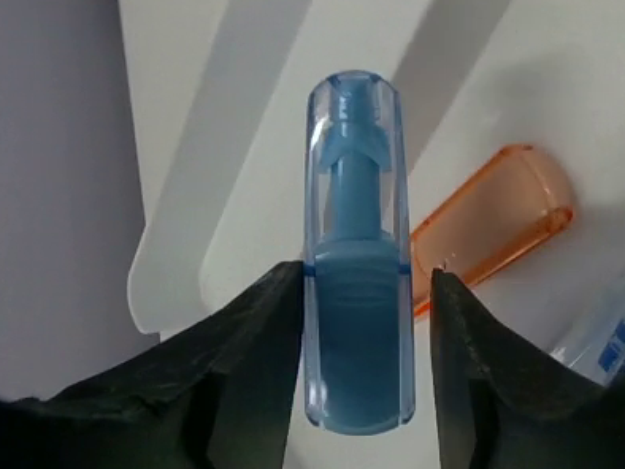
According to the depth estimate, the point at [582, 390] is 7.4 cm from the camera.
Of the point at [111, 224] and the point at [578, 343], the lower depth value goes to the point at [578, 343].
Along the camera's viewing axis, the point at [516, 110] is 17.2 cm out.
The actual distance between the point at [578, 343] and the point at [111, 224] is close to 31.5 cm.
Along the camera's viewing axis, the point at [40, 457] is 4.9 cm out.
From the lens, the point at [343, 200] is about 13.8 cm away.
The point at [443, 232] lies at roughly 18.3 cm from the camera.
